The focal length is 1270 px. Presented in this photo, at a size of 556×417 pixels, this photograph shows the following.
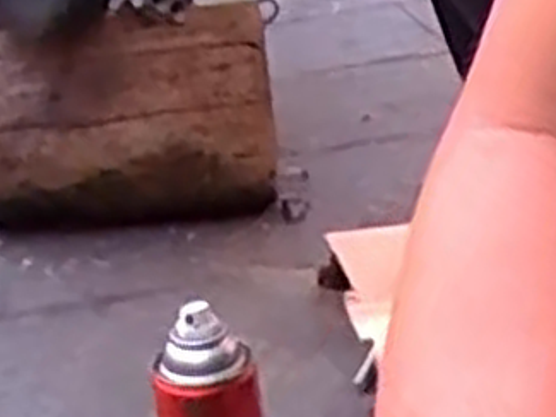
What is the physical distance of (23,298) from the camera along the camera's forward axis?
121.2cm

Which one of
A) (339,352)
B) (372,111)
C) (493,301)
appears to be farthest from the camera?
(372,111)

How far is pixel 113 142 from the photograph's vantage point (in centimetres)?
123.0

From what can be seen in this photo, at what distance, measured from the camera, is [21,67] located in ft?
4.065

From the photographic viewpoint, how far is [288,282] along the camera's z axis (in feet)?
3.703

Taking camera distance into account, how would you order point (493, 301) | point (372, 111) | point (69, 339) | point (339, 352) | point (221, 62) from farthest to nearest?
point (372, 111) > point (221, 62) > point (69, 339) > point (339, 352) > point (493, 301)

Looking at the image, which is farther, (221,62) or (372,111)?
(372,111)

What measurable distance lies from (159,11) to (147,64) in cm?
37.1

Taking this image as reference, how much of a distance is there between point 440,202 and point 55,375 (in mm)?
761

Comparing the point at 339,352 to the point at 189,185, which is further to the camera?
the point at 189,185

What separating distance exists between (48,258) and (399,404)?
3.303 feet

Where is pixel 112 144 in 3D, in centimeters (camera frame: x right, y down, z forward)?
(-16.1, -6.2, 123.2)

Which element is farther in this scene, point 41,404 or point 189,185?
point 189,185

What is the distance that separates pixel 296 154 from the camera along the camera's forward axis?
151.6cm

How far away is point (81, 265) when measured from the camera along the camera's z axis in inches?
49.45

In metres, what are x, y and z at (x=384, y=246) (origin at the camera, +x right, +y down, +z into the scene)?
(0.087, 0.032, 1.049)

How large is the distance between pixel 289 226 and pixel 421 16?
3.296 ft

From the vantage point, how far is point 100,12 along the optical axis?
130.2cm

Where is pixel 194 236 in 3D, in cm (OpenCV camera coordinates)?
(-8.4, 2.8, 127.0)

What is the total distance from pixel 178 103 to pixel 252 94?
7.2cm

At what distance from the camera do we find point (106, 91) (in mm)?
1286

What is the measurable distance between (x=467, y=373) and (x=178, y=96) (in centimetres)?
97.5

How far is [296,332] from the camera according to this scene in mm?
1123
